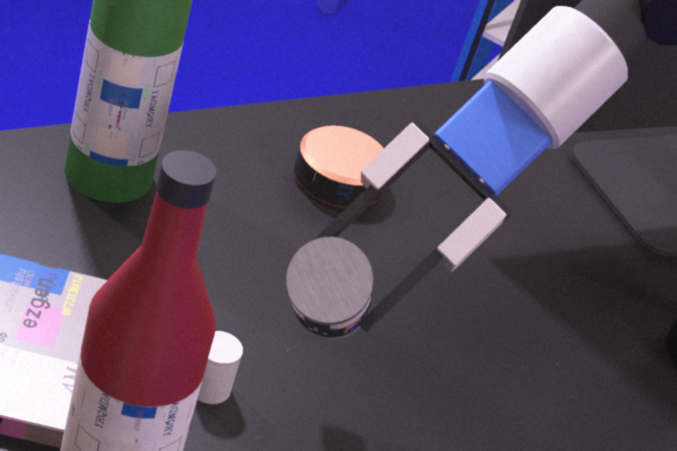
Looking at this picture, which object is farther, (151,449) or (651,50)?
(651,50)

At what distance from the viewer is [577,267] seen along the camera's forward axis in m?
1.306

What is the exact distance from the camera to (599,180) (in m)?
1.408

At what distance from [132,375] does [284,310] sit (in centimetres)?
34.6

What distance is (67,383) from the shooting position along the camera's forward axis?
1.016 metres

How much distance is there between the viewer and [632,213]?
1.378 meters

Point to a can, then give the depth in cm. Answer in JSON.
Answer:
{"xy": [334, 163], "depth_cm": 127.3}

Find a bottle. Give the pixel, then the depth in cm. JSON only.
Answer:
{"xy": [149, 328], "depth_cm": 81.1}

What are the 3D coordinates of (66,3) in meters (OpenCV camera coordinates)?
(-0.597, -0.487, 3.135)

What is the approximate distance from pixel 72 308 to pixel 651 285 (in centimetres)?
54.3

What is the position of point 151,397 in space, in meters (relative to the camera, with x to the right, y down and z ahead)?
(-0.110, 0.101, 0.835)

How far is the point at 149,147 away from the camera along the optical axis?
1.189 meters

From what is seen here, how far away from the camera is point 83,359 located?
84.8 centimetres

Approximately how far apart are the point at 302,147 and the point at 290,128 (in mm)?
80

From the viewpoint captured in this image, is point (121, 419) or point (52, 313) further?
point (52, 313)

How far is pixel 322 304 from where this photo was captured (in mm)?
914

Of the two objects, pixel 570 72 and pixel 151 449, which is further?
pixel 570 72

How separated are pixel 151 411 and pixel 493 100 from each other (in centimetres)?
33.4

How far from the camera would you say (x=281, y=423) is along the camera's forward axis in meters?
1.064
